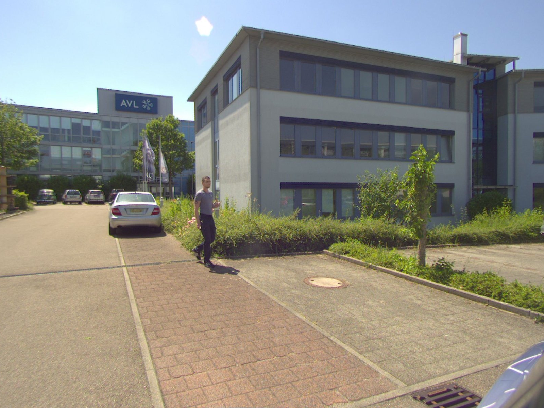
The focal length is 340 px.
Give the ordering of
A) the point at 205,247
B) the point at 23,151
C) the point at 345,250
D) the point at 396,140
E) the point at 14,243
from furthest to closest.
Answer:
the point at 23,151, the point at 396,140, the point at 14,243, the point at 345,250, the point at 205,247

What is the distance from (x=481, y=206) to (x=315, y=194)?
988cm

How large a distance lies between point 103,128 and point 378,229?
44.2 m

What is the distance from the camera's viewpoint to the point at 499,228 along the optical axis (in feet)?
39.8

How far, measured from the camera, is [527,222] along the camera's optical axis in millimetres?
12773

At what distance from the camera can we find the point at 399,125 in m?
20.0

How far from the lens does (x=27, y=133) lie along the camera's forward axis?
32064 mm

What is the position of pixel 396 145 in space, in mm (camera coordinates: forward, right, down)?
(20218, 7211, -3310)

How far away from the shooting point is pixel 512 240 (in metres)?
12.1

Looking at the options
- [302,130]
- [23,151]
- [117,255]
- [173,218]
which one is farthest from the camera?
[23,151]

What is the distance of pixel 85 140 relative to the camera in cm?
4325

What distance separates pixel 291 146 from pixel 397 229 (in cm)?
816

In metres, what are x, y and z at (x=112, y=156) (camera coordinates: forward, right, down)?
(44.42, -21.67, -6.17)

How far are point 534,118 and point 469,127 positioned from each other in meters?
4.62

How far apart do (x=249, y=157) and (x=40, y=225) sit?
968 cm

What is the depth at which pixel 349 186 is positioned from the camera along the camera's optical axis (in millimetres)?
18849

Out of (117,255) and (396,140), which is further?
(396,140)

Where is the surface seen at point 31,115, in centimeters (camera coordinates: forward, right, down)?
(3943, -2961, -1045)

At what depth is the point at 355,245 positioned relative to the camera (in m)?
8.15

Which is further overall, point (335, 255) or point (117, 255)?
point (335, 255)

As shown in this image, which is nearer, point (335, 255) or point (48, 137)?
point (335, 255)

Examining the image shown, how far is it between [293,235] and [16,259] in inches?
244

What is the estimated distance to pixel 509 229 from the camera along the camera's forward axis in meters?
12.1
